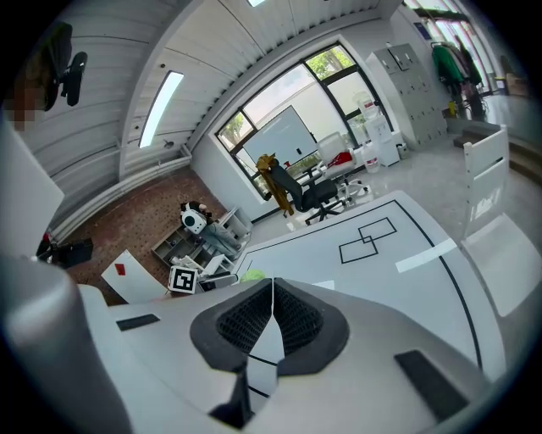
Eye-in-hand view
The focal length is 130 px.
Is the spot at (273,254) less than 90 centimeters from the camera?

yes

How far is the spot at (362,294) from me, looking through this camera?

21 centimeters

Which is further into the scene, the spot at (196,125) or the spot at (374,134)?

the spot at (196,125)

Does the spot at (261,114) or the spot at (192,183) sit farther from the camera?

the spot at (192,183)

What distance separates the spot at (362,294) from the spot at (196,125)?

368 centimeters

Looking at this photo, what's the depth of the spot at (310,266)?

36 centimeters

